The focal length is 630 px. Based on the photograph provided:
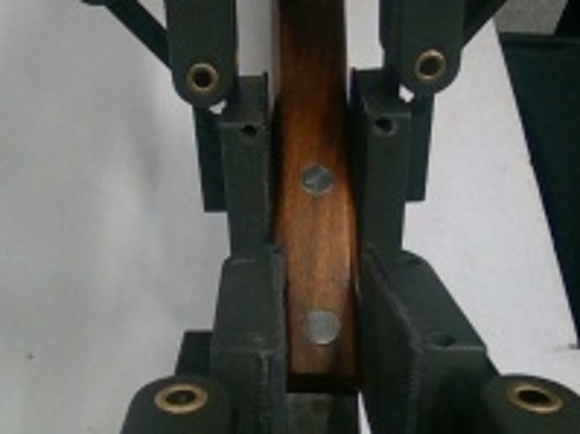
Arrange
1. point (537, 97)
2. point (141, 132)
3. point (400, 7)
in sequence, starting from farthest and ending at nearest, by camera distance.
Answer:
point (537, 97), point (141, 132), point (400, 7)

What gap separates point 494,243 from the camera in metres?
0.16

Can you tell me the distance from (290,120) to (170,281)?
6.4 cm

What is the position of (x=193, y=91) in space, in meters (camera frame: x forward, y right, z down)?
(0.107, -0.016, -0.021)

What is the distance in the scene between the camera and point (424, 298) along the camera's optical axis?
0.08 metres

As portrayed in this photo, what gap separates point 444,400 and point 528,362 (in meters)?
0.09

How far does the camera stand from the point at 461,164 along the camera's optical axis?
0.17 meters

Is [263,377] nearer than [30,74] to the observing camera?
Yes

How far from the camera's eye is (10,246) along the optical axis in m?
0.15

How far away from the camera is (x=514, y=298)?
15.9cm

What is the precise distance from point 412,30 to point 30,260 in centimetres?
10.3

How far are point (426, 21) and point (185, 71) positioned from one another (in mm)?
39

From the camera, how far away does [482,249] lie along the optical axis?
163mm

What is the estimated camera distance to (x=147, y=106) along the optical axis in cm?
17.1

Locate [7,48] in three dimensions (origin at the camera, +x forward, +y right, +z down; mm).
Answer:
(174, -78, -47)

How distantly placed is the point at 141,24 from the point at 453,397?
75 millimetres

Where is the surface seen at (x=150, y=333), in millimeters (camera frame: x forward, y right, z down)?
(146, -33, 27)

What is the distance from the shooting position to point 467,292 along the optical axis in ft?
0.52

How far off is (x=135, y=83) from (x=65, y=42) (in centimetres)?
2.4

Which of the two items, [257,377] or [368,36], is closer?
[257,377]

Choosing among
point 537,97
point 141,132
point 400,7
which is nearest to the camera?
point 400,7

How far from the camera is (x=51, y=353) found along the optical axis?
14.2cm
